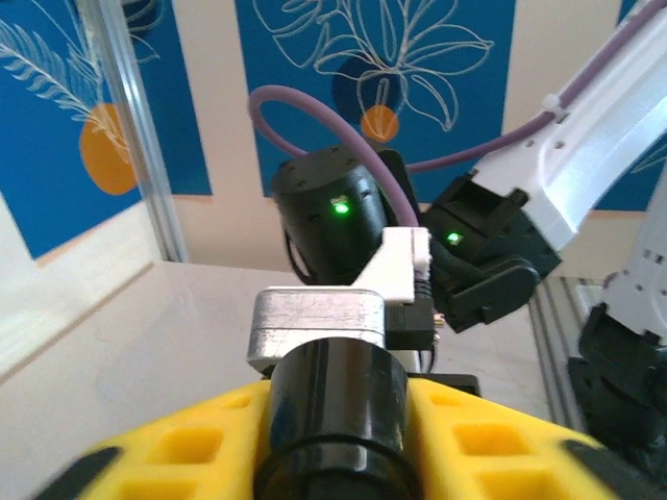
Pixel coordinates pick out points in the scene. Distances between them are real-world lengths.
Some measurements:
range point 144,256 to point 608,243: 85 cm
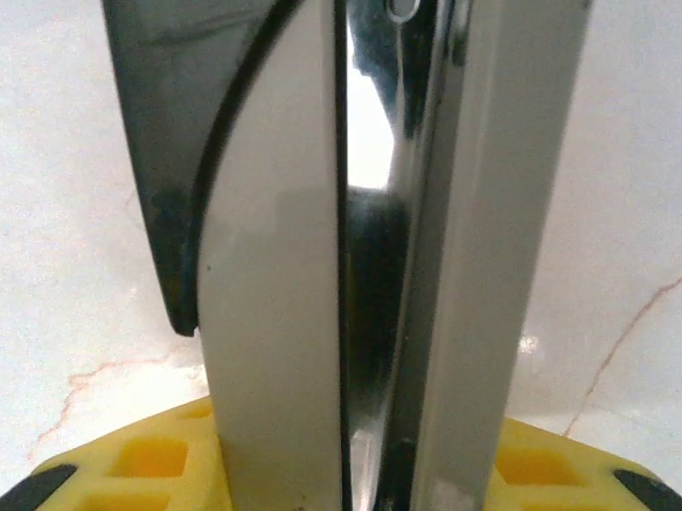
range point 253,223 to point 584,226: 6 cm
